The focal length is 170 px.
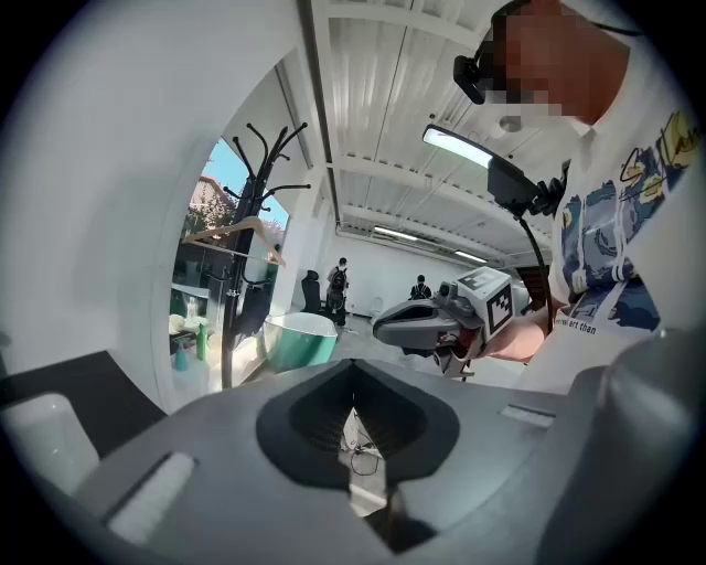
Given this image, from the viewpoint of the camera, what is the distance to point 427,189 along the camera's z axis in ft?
7.334

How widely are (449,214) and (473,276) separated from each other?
11.699 feet

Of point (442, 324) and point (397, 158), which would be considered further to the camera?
point (397, 158)

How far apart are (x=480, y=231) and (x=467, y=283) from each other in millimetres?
4176

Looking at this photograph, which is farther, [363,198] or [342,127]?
[363,198]

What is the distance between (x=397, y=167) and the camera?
2.189 meters

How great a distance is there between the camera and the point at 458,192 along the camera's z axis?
219.7cm

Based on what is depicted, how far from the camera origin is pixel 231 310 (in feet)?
1.864

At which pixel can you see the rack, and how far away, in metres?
(252, 188), 0.561 metres

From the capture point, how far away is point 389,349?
2.946 m

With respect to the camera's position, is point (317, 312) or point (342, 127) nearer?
point (342, 127)

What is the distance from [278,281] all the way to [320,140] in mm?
1884

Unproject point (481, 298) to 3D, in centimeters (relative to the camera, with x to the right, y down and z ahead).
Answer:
(15.0, 2.3, 16.7)

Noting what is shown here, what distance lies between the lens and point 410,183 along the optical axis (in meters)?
2.244

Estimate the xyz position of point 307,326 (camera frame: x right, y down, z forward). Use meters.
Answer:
(-0.580, 0.596, 2.019)

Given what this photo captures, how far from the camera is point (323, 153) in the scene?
195.6 cm

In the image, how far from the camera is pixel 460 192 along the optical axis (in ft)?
7.200

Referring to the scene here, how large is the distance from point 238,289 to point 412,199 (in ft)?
10.502

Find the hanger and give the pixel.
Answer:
(234, 234)
